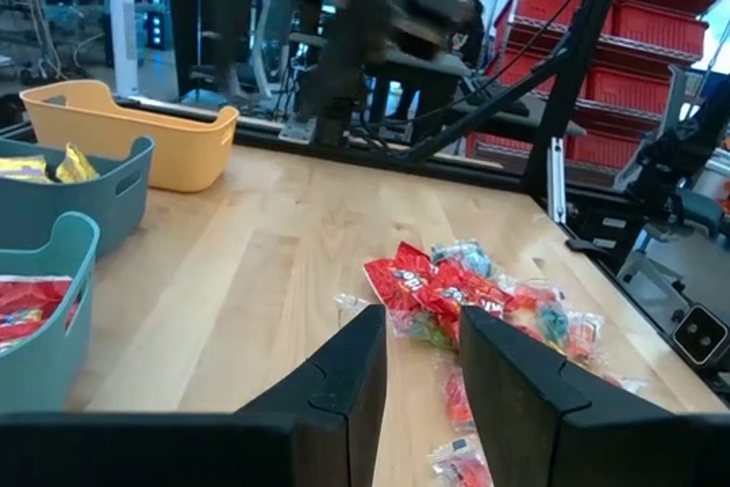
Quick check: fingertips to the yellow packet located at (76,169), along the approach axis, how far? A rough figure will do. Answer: ~28 cm.
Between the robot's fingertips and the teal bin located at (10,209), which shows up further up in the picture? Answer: The teal bin located at (10,209).
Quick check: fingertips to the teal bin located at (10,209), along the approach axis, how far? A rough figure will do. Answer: ~19 cm.
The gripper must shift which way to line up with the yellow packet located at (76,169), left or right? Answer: Left.
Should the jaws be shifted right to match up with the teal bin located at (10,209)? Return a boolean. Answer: False
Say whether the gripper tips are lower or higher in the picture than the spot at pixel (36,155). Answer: Lower.
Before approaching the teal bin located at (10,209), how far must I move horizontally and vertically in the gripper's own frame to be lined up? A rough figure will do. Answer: Left: 27 cm, then down: 2 cm.
